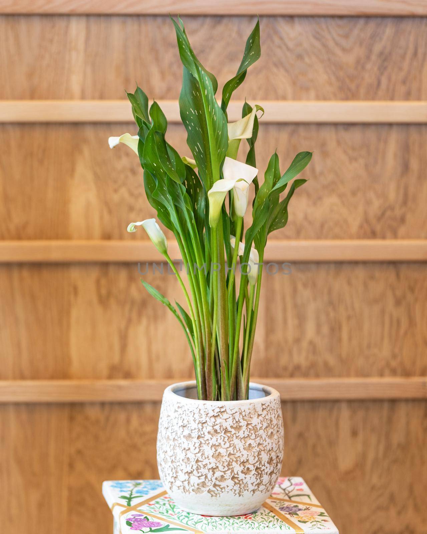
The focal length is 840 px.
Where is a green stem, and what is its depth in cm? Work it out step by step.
Pixel: (223, 311)
Edges: (221, 215), (226, 399)
Apparent size = sqrt((226 - 221)**2 + (399 - 215)**2) = 184 px
Actual size ~ 25.2 cm
Distance = focal length * actual size / apparent size = 840 * 25.2 / 184 = 115.0 cm
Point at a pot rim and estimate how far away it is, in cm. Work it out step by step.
Pixel: (231, 404)
Edges: (164, 393), (280, 396)
Apparent size = sqrt((280 - 164)**2 + (396 - 393)**2) = 116 px
Actual size ~ 16.2 cm
Distance = focal length * actual size / apparent size = 840 * 16.2 / 116 = 117.3 cm
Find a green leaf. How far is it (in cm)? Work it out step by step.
Pixel: (200, 113)
Edges: (180, 19), (215, 181)
Apparent size = sqrt((215 - 180)**2 + (181 - 19)**2) = 166 px
Actual size ~ 21.7 cm
Distance = focal length * actual size / apparent size = 840 * 21.7 / 166 = 109.8 cm
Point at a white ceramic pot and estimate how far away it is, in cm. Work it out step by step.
Pixel: (220, 449)
Edges: (157, 451), (283, 448)
Apparent size = sqrt((283 - 157)**2 + (451 - 448)**2) = 126 px
Actual size ~ 16.6 cm
Distance = focal length * actual size / apparent size = 840 * 16.6 / 126 = 110.7 cm
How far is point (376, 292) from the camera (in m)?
1.428
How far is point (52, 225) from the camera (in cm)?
140.7
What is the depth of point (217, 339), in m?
1.165
